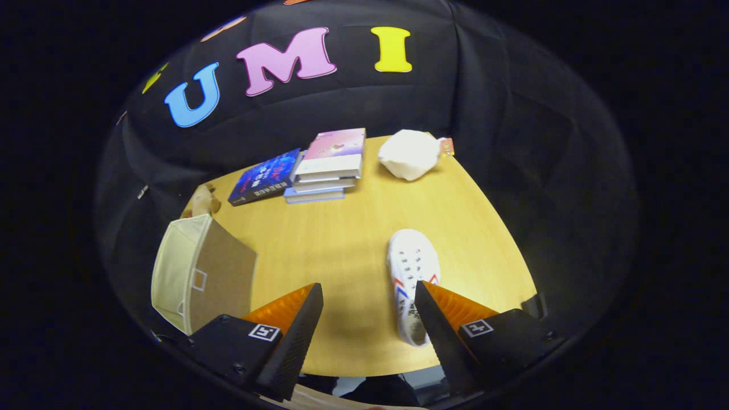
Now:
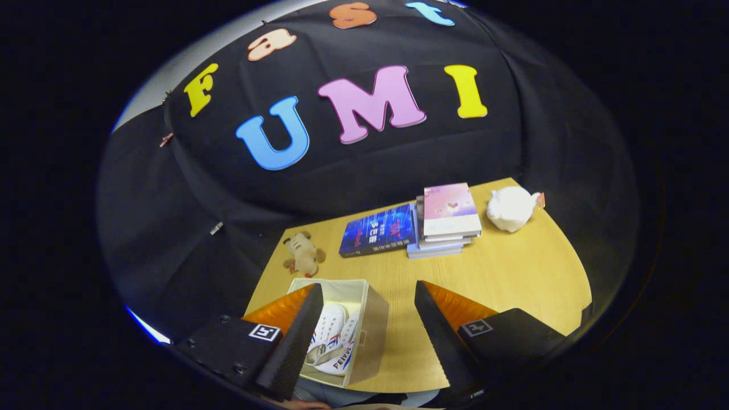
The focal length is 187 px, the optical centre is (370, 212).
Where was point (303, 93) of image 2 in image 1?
[225, 59]
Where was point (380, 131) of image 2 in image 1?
[285, 83]
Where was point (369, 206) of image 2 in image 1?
[272, 156]
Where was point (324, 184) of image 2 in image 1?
[230, 136]
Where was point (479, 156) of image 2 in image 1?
[393, 108]
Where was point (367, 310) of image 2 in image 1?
[205, 249]
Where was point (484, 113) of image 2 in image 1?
[407, 69]
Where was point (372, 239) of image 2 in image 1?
[255, 183]
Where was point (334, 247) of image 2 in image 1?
[227, 196]
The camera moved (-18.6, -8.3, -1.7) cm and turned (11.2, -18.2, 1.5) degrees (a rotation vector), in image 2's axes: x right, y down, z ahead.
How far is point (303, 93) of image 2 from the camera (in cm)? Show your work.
In image 1: (225, 59)
Lens distortion: too large to triangulate
Depth by eye ≈ 55.1 cm
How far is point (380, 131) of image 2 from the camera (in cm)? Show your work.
In image 1: (285, 83)
Lens distortion: too large to triangulate
Depth by eye ≈ 66.3 cm
